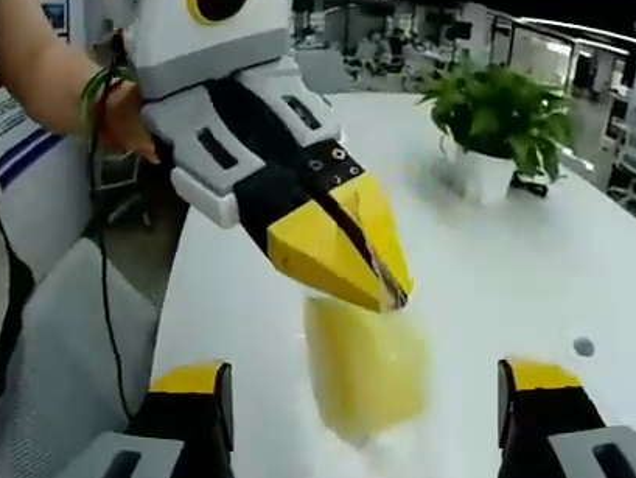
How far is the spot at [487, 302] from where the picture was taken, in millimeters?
Estimated at 451 mm.
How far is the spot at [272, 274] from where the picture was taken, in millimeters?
Estimated at 527 mm.
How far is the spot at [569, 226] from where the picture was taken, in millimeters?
Estimated at 612 mm.
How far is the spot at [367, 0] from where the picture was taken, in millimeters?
Estimated at 4831 mm.
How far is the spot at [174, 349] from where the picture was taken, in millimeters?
Estimated at 401 mm.
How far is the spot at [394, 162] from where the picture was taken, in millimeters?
Estimated at 892 mm.
